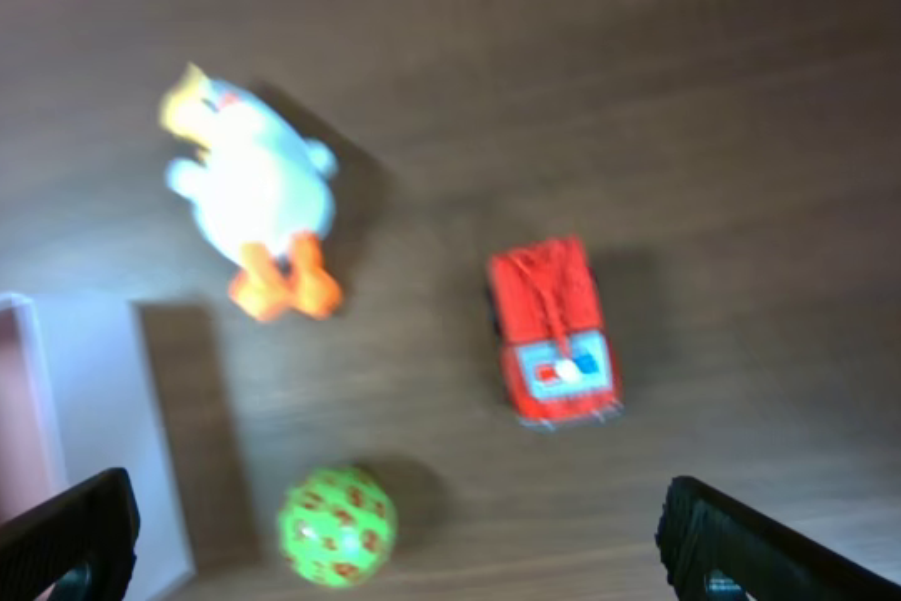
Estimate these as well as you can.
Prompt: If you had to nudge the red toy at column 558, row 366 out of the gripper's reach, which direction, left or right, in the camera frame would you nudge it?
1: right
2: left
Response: 1

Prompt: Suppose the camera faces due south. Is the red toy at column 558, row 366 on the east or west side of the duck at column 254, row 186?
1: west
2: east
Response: 1

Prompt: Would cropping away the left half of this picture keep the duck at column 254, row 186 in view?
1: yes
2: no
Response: 2

